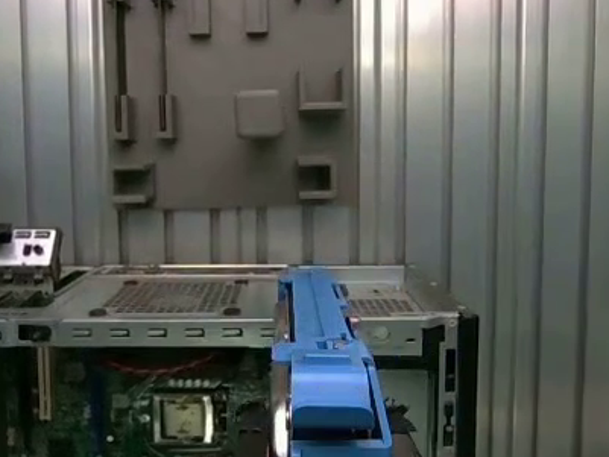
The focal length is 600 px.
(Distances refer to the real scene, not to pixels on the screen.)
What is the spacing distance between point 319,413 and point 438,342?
24.4cm

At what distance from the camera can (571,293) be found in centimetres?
53.0

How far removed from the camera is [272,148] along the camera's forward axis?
0.50 meters

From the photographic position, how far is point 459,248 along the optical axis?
20.56 inches

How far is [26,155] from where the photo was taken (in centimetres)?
50.2

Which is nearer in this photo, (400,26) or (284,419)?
(284,419)

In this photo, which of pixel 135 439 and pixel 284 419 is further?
pixel 135 439

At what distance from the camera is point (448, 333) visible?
35.9cm

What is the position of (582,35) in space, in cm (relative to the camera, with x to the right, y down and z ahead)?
(23.3, -16.2, 50.4)

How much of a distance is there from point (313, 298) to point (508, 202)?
0.35 m

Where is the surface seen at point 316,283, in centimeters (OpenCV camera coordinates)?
(0.4, 2.1, 23.6)

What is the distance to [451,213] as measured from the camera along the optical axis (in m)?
0.52

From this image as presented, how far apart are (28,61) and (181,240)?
0.20 metres

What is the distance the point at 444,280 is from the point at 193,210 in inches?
8.78

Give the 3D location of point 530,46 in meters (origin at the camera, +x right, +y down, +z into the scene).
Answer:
(0.189, -0.153, 0.504)

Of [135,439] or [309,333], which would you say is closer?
[309,333]

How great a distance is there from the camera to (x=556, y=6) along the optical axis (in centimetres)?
50.0

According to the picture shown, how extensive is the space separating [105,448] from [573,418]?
1.343ft

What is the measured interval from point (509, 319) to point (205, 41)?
350mm

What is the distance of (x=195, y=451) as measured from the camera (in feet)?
1.70

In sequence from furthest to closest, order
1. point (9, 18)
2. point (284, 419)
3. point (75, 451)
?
point (75, 451) > point (9, 18) > point (284, 419)

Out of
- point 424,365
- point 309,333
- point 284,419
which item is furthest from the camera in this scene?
point 424,365

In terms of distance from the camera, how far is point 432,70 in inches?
19.82
